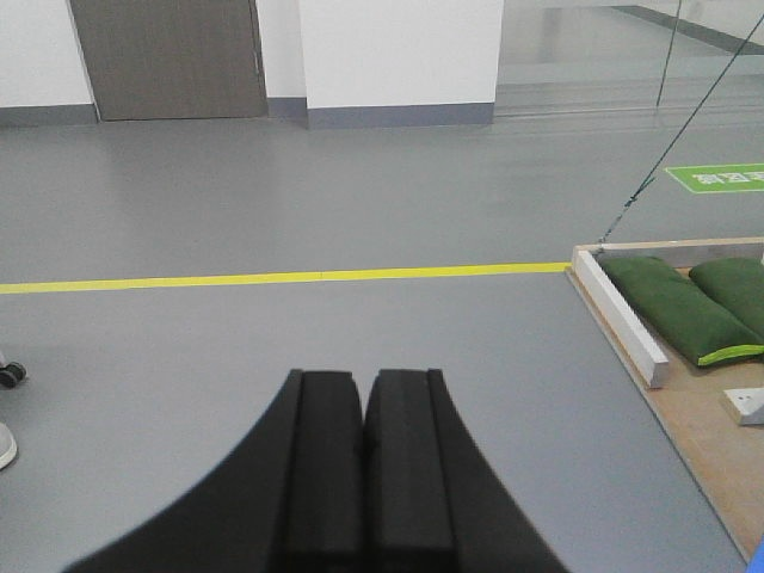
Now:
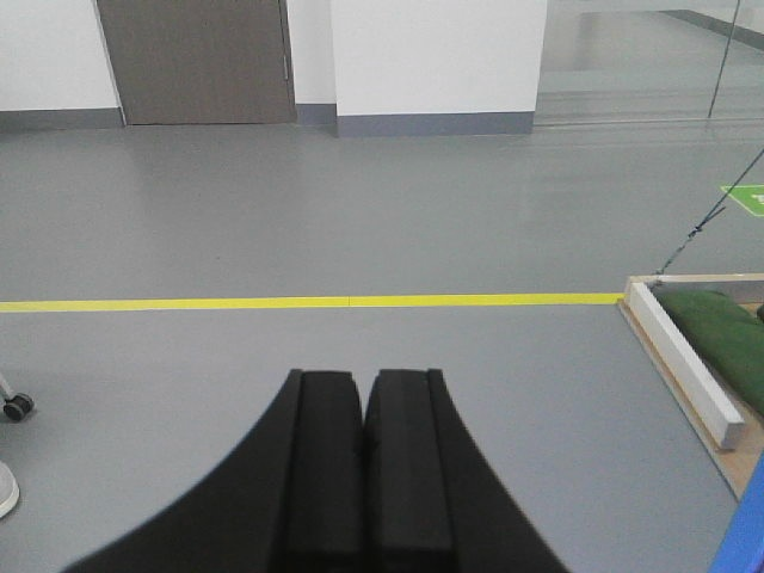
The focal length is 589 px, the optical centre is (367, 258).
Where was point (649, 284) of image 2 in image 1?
[593, 252]
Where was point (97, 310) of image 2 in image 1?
[81, 290]
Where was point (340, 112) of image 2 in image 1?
[310, 105]
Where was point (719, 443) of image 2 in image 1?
[648, 382]
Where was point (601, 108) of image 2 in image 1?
[556, 98]
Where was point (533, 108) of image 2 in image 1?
[492, 99]
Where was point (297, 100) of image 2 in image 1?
[269, 95]
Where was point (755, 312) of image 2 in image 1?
[686, 274]
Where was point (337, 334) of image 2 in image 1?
[309, 305]
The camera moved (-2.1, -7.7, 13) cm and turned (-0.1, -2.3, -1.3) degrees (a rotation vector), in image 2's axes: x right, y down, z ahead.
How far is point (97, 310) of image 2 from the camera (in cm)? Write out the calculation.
Same point in image 1: (81, 290)
Lens distortion: small
Without the rotation = (81, 290) rotated by (0.1, 2.3, 1.3) degrees = (109, 282)
Parallax in y = 282 - 310 = -28 px
Pixels from centre = 282 - 258 = 24 px
Depth = (focal length * move down - pixels from centre * move ahead) / parallax = (589 * (-7.7) - 24 * 13) / (-28) = (-4535.3 - 312) / (-28) = -4847.3 / (-28) = 173.1 cm
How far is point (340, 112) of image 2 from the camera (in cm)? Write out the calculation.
Same point in image 1: (310, 105)
Lens distortion: small
Without the rotation = (310, 105) rotated by (0.1, 2.3, 1.3) degrees = (337, 103)
Parallax in y = 103 - 112 = -9 px, too small to triangulate
Depth ~ 288.3 cm
